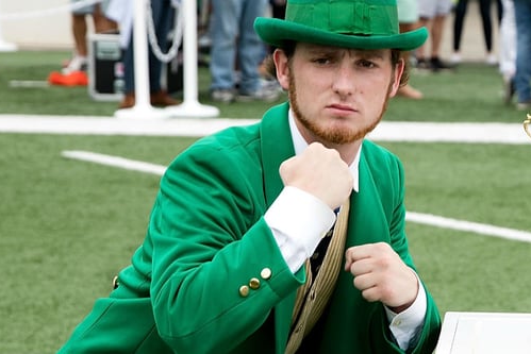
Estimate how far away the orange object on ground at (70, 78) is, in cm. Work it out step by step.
Opposite edges: (47, 79), (87, 78)
True span ≈ 33.7 cm
Span in the image = √((87 − 47)² + (79 − 78)²) = 40 px
Focal length ≈ 1530 px
Distance from the camera = focal length × true span / span in the image = 1530 × 33.7 / 40 = 1289.0 cm
